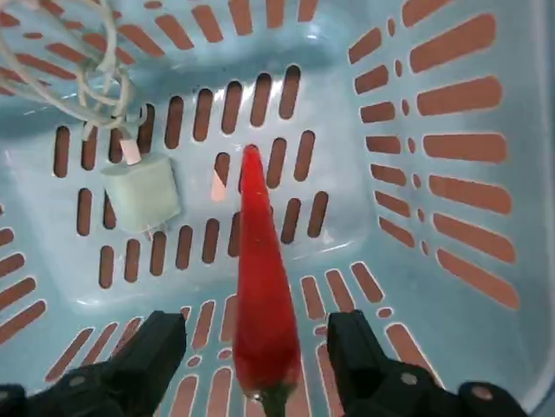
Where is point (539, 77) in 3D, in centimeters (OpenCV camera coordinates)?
(7.2, -3.7, 9.3)

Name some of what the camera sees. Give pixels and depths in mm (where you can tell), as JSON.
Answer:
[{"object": "charger", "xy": [140, 193], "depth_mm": 226}, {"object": "toy carrot", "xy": [264, 295]}]

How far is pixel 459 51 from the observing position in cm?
12.2

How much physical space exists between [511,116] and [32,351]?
0.965 ft

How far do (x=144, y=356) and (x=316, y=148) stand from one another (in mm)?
193

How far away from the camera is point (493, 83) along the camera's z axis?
110 millimetres

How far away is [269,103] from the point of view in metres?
0.248

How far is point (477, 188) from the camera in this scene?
0.134 m

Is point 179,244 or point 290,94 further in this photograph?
point 179,244

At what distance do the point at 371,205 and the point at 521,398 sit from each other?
156 millimetres

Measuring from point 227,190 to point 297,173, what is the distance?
55 millimetres

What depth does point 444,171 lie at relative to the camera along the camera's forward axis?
153 millimetres

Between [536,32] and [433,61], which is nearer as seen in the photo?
[536,32]

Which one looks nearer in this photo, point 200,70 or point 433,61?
point 433,61

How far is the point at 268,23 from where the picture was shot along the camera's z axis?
205 millimetres

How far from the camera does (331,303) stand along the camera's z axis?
0.219 m

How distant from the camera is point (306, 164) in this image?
10.18 inches

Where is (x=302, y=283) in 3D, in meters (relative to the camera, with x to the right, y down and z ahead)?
(0.016, 0.053, 0.251)
